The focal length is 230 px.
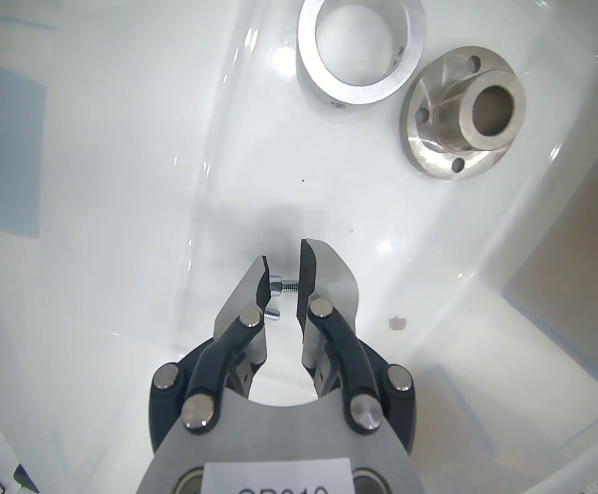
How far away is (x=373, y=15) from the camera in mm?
98

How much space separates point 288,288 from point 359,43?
140mm

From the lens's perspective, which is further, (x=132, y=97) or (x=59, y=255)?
(x=59, y=255)

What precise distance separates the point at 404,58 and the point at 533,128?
87 mm

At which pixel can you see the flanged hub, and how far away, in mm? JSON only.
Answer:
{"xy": [463, 112], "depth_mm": 88}

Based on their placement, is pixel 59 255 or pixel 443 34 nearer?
pixel 443 34

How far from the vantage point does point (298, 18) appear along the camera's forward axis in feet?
0.302

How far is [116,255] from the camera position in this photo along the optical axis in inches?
5.59

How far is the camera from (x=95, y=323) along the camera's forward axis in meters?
0.164

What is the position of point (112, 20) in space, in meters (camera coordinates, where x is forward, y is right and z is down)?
(0.094, -0.086, -0.106)

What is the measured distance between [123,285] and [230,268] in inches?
2.96

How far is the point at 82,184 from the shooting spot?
124 millimetres

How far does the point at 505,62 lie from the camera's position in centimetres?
9.6

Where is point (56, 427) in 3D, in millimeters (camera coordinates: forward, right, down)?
(222, -263, 203)

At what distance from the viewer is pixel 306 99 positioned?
0.111 metres

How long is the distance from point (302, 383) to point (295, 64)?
0.720 ft

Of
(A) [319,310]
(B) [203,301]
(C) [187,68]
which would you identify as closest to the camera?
(A) [319,310]

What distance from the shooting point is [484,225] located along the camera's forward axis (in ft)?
0.439
